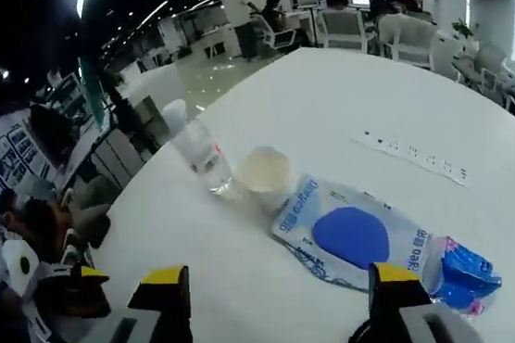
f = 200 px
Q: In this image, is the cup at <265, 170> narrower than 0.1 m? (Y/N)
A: Y
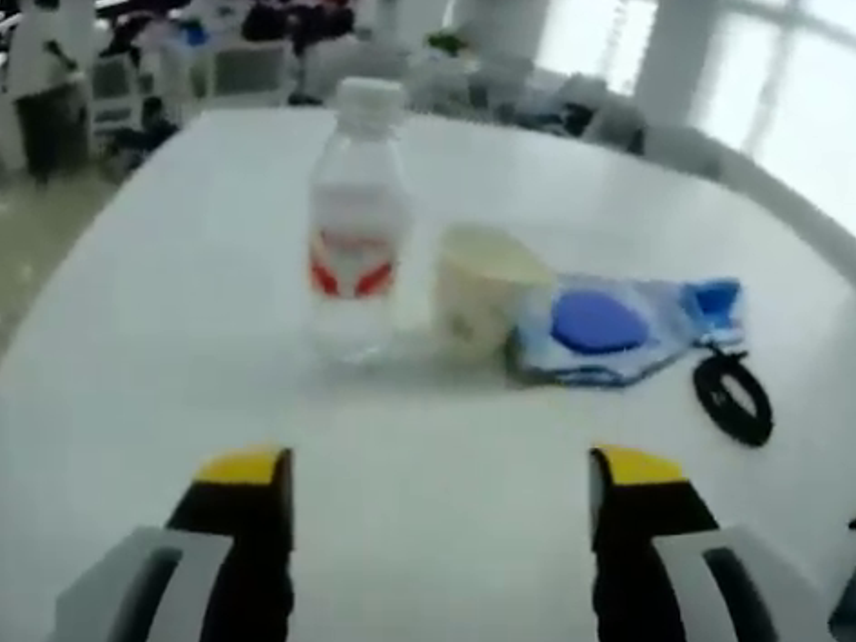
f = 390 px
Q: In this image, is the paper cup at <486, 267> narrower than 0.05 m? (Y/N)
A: N
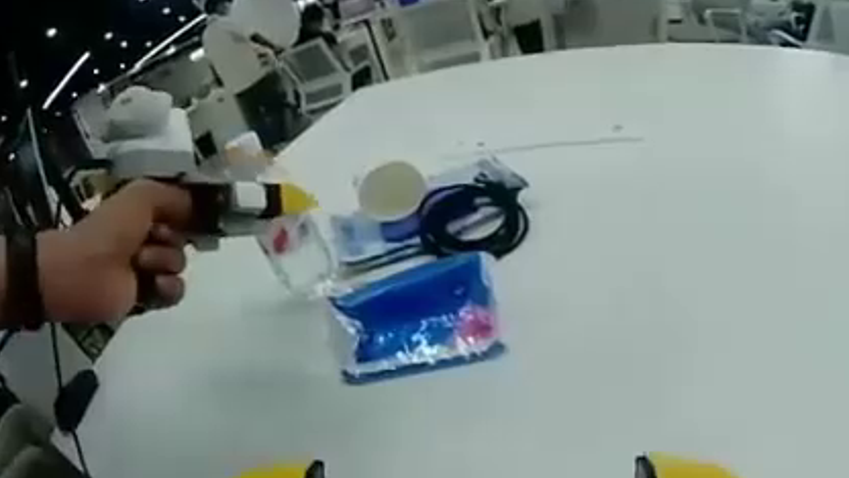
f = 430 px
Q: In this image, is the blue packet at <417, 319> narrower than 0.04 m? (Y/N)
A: N
